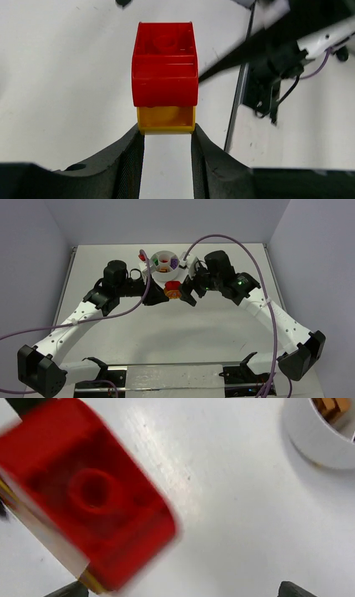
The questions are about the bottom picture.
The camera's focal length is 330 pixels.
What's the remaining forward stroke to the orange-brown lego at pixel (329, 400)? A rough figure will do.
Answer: 25 centimeters
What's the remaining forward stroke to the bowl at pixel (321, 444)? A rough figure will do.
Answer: 23 centimeters
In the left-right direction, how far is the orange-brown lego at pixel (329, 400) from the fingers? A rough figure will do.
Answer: right by 14 centimeters
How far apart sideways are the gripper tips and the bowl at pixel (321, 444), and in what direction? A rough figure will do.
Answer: right by 14 centimeters
